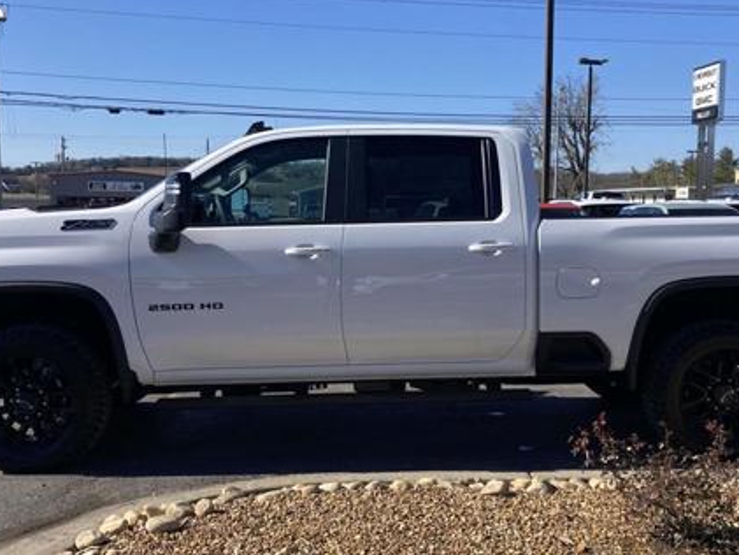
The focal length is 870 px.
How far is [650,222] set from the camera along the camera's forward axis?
5.16 m

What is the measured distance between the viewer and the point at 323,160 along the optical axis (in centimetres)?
532

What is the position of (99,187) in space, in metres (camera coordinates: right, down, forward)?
(-4.77, -1.60, 15.45)

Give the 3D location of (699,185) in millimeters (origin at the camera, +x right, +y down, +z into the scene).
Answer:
(10316, -2883, 26700)

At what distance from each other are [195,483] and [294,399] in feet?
2.50

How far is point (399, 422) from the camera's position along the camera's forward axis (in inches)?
257

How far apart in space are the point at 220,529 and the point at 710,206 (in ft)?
24.2

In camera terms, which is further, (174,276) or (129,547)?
(174,276)

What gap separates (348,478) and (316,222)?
1.51m

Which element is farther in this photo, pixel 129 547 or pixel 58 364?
pixel 58 364

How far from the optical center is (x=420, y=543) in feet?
12.3

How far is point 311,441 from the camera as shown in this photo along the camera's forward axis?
6.02 meters

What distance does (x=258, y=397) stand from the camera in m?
5.44

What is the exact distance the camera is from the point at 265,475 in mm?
5296

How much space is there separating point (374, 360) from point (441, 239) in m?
0.85

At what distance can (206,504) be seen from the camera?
4.36 metres

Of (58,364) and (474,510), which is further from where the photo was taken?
(58,364)

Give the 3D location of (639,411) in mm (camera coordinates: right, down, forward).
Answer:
(2079, 1032, 6591)

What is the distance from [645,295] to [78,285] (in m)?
3.37

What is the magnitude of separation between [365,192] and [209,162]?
0.95 m

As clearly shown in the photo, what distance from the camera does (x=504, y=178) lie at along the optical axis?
17.4 feet
